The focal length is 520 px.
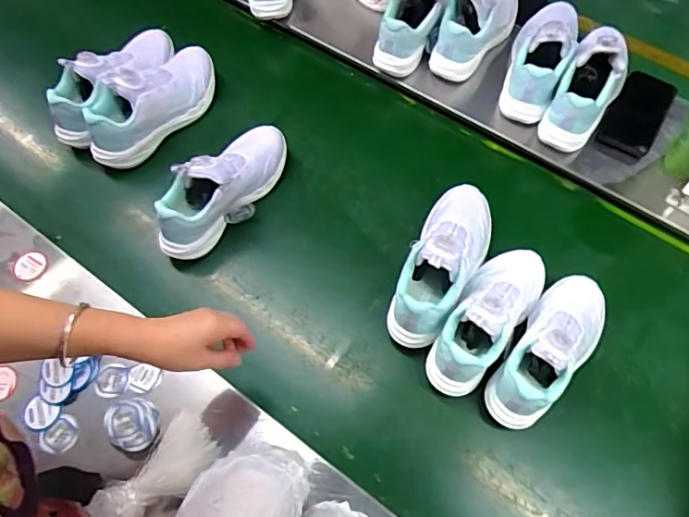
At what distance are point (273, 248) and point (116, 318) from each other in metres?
0.332

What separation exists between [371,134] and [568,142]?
31.2 cm

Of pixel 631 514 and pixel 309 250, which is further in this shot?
pixel 309 250

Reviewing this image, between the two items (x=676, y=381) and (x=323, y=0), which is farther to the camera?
(x=323, y=0)

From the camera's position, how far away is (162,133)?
2.886ft

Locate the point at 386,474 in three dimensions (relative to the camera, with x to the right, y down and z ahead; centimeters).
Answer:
(5.3, 27.5, 66.8)

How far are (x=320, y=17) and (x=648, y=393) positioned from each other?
2.792 feet

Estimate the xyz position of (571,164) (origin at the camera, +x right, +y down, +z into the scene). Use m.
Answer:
(0.369, -0.154, 0.848)

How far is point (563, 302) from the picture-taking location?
27.31 inches

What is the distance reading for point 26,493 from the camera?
1.109ft

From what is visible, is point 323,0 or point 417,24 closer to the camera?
point 417,24

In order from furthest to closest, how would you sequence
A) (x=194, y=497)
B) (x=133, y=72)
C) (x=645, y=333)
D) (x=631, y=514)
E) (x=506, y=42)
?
(x=506, y=42) → (x=133, y=72) → (x=645, y=333) → (x=631, y=514) → (x=194, y=497)

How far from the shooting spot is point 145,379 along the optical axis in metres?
0.707

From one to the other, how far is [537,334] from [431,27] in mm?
541

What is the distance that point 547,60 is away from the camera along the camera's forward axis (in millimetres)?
810

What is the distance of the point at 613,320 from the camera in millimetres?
751

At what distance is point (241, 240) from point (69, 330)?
1.175 ft

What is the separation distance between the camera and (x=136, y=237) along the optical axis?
87.4 centimetres

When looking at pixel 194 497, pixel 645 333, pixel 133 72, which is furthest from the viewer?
pixel 133 72

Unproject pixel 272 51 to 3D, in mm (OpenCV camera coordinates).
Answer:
(-138, -396, 999)

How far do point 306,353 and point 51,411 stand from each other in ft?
1.112

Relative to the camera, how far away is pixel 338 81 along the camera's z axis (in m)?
0.965

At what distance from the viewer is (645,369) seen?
71.6 cm
